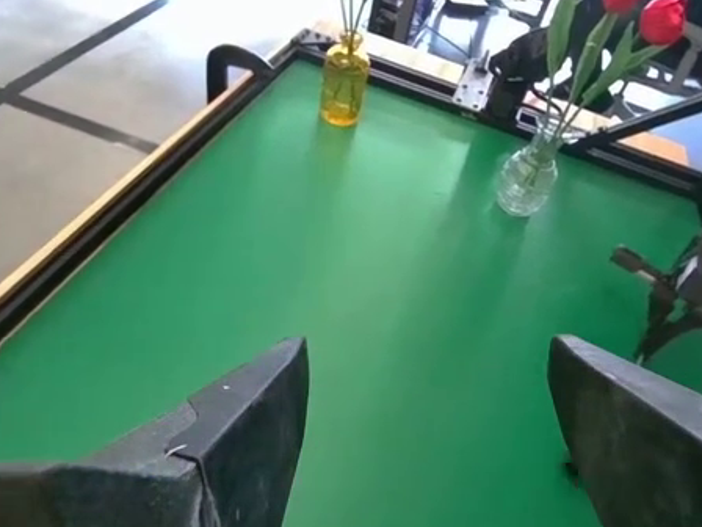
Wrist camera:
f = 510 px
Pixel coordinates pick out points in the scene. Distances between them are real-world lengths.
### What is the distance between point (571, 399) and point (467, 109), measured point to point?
81.8 centimeters or so.

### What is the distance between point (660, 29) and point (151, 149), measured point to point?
184.4 centimeters or so.

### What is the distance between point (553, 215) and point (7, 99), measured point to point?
213.4 centimeters or so.

